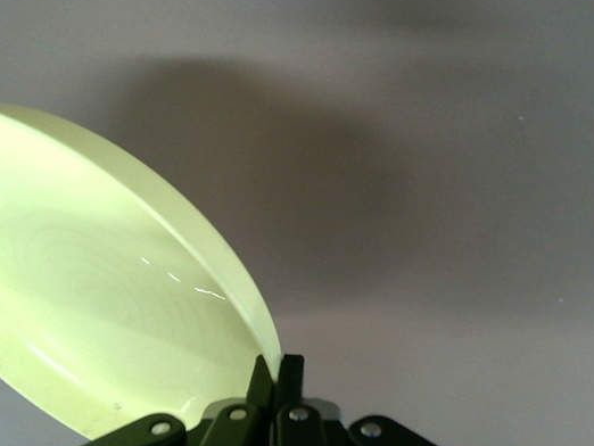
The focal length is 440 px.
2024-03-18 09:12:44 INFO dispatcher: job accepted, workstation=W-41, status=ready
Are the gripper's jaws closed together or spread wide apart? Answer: Closed together
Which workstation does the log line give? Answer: The log line gives workstation W-41.
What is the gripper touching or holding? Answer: The rim of a yellow-green dish
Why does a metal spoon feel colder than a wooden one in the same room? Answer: Metal conducts heat away from your hand faster than wood does.
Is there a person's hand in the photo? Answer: No, there isn't
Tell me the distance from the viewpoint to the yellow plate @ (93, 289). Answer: 18.3 centimeters
